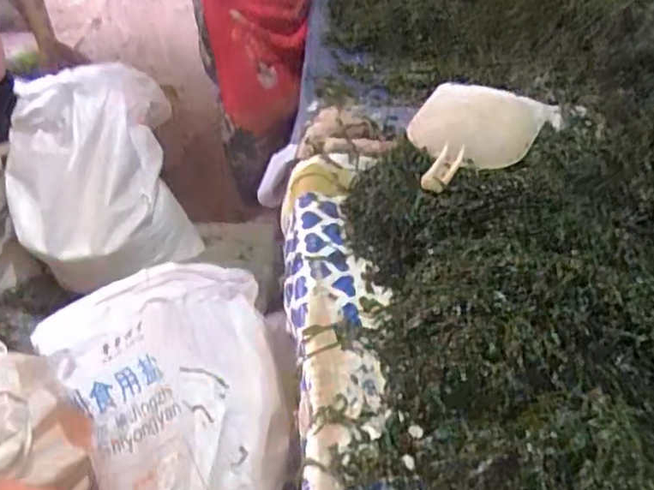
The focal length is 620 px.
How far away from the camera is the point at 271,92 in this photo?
1706mm

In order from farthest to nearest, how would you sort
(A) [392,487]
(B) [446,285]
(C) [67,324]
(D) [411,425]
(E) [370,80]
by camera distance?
1. (E) [370,80]
2. (C) [67,324]
3. (B) [446,285]
4. (D) [411,425]
5. (A) [392,487]

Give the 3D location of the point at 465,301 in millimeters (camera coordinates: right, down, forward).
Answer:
(154, 62, 686)

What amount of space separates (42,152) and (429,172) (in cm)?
96.0

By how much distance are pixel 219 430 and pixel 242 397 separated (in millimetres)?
74

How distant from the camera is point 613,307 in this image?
69.7cm

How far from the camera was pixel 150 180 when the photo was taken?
1533 millimetres

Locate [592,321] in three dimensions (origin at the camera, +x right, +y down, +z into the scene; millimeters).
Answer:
(295, 85, 687)

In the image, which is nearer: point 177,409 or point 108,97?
point 177,409

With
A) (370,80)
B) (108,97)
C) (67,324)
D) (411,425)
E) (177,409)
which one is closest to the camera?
(411,425)

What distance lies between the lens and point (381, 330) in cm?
75.0

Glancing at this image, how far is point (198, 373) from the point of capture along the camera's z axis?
1116 mm

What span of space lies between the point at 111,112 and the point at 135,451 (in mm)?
740

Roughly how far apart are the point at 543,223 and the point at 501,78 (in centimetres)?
47.1

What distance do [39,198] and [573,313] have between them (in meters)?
1.200

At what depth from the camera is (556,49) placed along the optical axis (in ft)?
3.731

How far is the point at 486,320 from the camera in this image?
0.668m

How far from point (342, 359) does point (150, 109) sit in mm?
1127

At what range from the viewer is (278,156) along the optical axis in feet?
3.390

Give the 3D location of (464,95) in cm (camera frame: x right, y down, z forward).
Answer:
(21.9, -23.8, 98.7)

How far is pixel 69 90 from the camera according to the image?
4.392 feet

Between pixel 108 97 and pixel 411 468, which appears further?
pixel 108 97

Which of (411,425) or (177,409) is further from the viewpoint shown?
(177,409)
